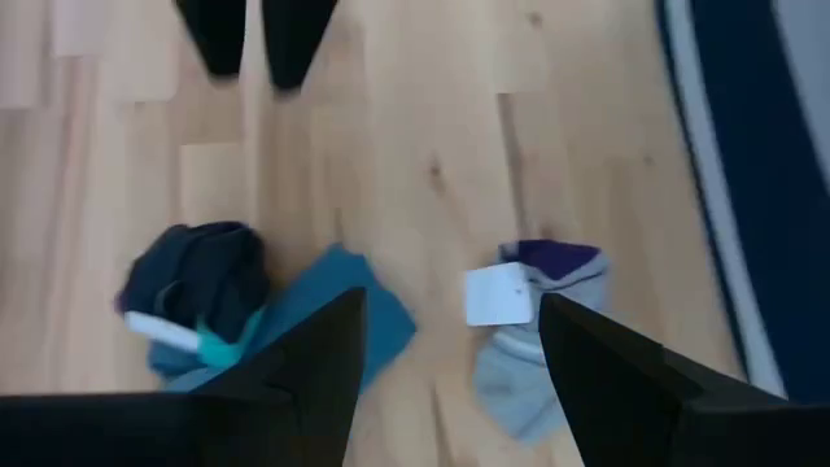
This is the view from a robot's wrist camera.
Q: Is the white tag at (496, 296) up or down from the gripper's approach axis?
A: down
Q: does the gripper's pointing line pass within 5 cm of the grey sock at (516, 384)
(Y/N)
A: N
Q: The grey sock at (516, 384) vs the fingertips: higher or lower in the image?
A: lower
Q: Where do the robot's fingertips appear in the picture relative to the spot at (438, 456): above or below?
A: above
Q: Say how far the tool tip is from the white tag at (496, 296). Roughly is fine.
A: ~15 cm
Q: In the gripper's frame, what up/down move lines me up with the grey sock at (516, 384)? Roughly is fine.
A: down 11 cm
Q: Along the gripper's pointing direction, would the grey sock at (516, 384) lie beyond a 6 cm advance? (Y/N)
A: Y
